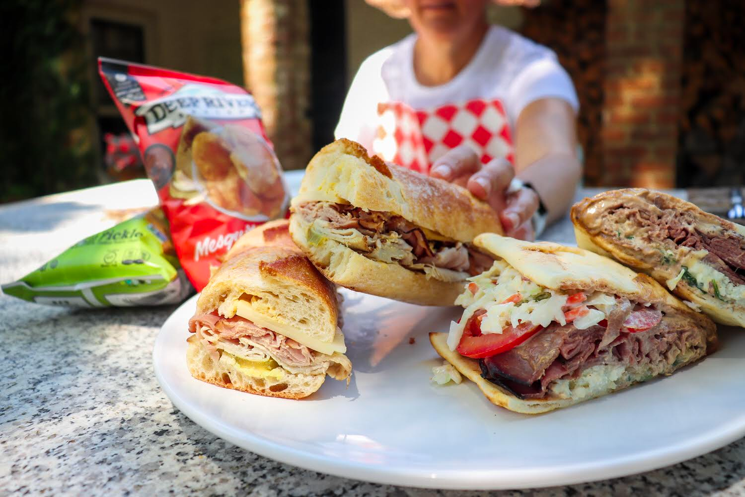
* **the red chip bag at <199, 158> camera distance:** 0.60m
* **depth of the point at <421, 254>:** 0.51m
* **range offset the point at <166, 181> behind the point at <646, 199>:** 0.15m
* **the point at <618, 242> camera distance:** 0.45m
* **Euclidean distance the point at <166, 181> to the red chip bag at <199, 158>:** 0.03m
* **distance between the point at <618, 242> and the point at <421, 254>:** 0.13m
